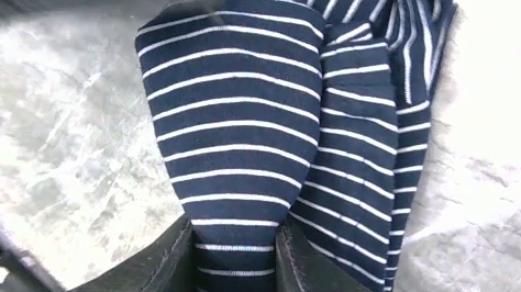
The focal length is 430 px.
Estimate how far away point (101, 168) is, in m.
0.193
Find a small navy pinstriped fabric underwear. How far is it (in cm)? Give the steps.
Location: (289, 108)
Endpoints: (170, 177), (430, 116)
Size in the image = √((430 − 170)² + (177 − 116)²) = 267 px
Real size ≈ 8.1 cm
Depth = focal length × real size ÷ size in the image = 430 × 8.1 ÷ 267 = 13.0 cm
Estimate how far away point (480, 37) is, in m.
0.130
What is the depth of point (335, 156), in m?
0.130
